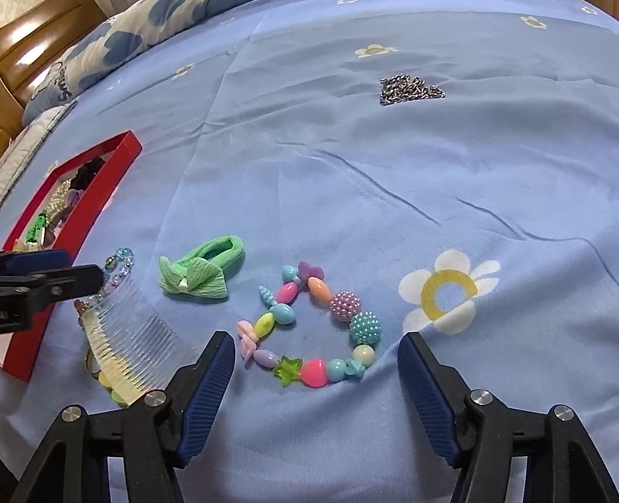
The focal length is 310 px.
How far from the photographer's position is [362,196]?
0.568 ft

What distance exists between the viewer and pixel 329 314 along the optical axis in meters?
0.136

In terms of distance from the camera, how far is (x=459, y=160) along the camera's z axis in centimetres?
17.0

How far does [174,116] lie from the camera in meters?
0.330

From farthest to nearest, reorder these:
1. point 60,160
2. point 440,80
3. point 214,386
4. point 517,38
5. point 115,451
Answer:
point 60,160, point 517,38, point 440,80, point 214,386, point 115,451

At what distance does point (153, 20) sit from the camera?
0.650m

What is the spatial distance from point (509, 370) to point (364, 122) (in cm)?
18.9

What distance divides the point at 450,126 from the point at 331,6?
0.462 metres

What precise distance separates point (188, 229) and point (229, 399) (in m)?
0.121

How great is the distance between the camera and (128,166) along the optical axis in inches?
11.67

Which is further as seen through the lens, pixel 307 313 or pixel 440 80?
pixel 440 80

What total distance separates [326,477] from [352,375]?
1.67 inches

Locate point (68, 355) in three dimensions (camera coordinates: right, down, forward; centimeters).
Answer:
(-17.6, 7.4, 16.5)

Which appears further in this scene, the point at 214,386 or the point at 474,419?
the point at 214,386

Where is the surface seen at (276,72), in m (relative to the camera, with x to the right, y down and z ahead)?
(-0.038, -0.205, 0.312)

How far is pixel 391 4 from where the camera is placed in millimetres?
397

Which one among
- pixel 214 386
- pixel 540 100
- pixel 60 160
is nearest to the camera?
pixel 214 386

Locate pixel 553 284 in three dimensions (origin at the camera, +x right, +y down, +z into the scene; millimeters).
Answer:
(101, 13, 99)

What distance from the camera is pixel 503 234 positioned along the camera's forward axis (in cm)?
13.0

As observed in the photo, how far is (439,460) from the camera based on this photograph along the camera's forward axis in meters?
0.086

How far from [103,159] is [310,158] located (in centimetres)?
29.9

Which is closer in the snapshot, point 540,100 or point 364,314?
point 364,314

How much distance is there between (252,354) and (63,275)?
0.120 metres
